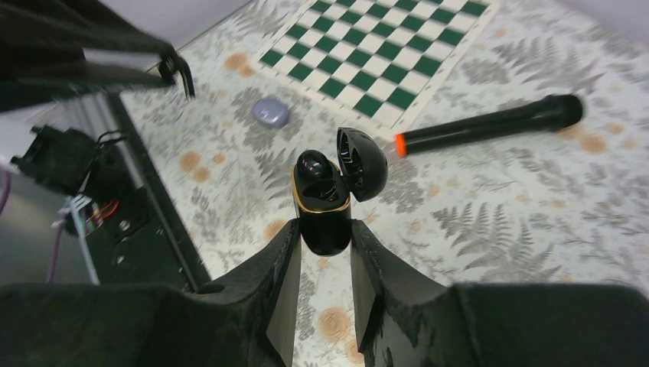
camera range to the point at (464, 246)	41.9 centimeters.
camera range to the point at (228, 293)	6.9 centimeters.
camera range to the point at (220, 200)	52.0 centimeters.
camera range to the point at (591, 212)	40.4 centimeters.
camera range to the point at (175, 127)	60.3 centimeters.
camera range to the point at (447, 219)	43.7 centimeters.
